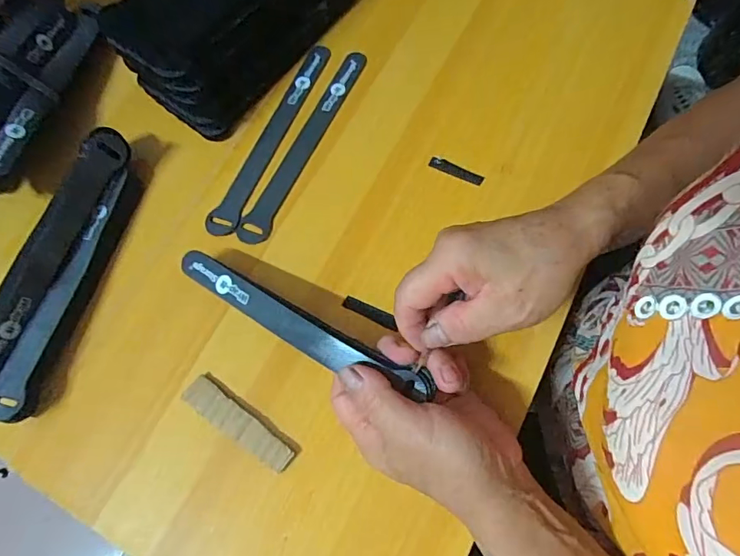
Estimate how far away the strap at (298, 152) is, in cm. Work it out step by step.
Edges: (360, 52), (246, 242)
Real size ≈ 18.3 cm
Size in pixels = sqrt((360 - 246)^2 + (242 - 52)^2) = 222 px
Focal length ≈ 470 px
Depth = focal length * real size / size in pixels = 470 * 18.3 / 222 = 38.7 cm
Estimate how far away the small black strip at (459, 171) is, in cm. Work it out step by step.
Edges: (430, 159), (482, 182)
Real size ≈ 4.6 cm
Size in pixels = sqrt((482 - 430)^2 + (182 - 159)^2) = 57 px
Depth = focal length * real size / size in pixels = 470 * 4.6 / 57 = 37.9 cm
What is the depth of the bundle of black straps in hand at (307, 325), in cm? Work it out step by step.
Edges: (180, 266), (432, 398)
Real size ≈ 18.2 cm
Size in pixels = sqrt((432 - 180)^2 + (398 - 266)^2) = 284 px
Depth = focal length * real size / size in pixels = 470 * 18.2 / 284 = 30.1 cm
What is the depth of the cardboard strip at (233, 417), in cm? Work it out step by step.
Edges: (190, 383), (291, 463)
Real size ≈ 8.6 cm
Size in pixels = sqrt((291 - 190)^2 + (463 - 383)^2) = 129 px
Depth = focal length * real size / size in pixels = 470 * 8.6 / 129 = 31.3 cm
